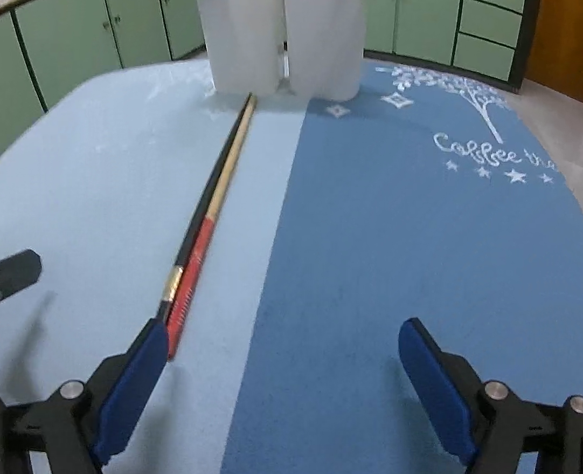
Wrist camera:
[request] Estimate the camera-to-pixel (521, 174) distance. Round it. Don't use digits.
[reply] Eight inches.
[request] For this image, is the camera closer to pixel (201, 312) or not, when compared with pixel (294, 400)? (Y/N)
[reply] N.
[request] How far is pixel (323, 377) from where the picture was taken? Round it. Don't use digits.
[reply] Five inches.
